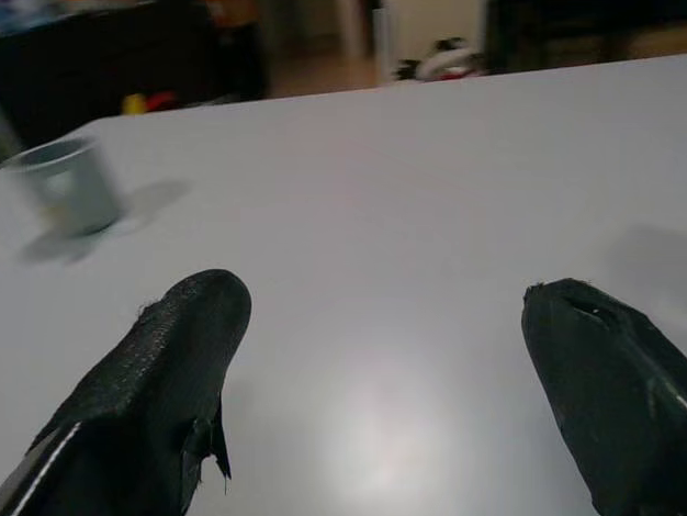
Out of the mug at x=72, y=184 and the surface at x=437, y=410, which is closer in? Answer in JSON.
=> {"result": "surface at x=437, y=410"}
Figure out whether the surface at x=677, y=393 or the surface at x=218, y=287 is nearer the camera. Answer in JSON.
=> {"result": "surface at x=677, y=393"}
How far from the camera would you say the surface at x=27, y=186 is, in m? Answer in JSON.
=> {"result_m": 0.391}
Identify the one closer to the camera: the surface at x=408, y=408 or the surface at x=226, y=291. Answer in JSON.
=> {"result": "surface at x=226, y=291"}
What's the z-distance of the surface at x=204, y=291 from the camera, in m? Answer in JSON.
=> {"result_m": 0.085}
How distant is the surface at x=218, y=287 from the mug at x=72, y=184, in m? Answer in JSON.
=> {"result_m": 0.384}
